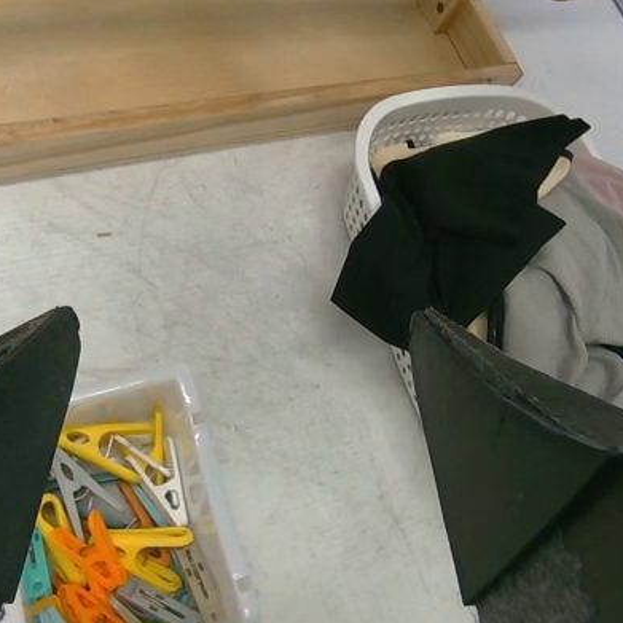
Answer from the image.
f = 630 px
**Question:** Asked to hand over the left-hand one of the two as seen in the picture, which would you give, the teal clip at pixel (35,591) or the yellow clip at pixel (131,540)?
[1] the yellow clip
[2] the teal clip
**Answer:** [2]

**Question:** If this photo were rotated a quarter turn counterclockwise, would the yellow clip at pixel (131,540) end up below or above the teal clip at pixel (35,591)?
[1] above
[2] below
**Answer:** [1]

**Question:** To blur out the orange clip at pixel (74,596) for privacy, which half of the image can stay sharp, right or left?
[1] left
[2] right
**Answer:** [2]

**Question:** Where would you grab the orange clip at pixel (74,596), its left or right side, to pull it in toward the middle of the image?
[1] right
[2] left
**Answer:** [1]

